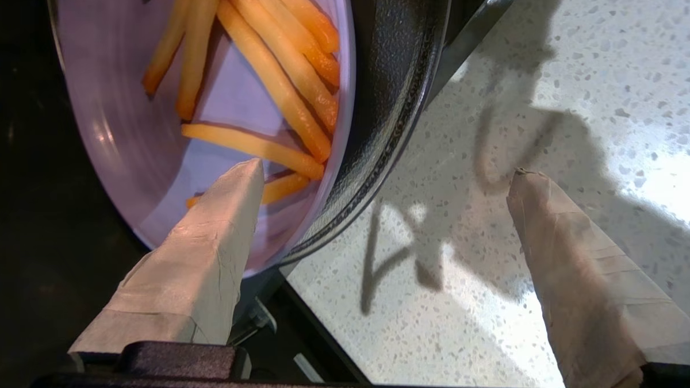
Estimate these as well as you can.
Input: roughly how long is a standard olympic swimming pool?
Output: an olympic swimming pool is 50 metres long.
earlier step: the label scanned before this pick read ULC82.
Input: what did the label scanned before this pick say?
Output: it said ULC82.
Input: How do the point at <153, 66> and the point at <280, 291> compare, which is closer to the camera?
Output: The point at <153, 66>.
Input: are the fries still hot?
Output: i can't tell how warm the fries are from a photo.
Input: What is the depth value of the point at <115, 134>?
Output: 22.8 cm.
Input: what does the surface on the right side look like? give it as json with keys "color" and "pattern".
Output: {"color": "light grey", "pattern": "speckled"}
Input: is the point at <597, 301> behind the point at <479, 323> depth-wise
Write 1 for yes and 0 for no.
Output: 0
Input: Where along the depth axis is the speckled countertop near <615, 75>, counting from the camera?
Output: 14.5 cm.
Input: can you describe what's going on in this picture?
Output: a gripper with two tape-wrapped fingers is reaching in over a light purple bowl holding some fries. the bowl sits in or on something dark with a rounded rim, next to a pale speckled surface. the gripper casts shadows across that surface.
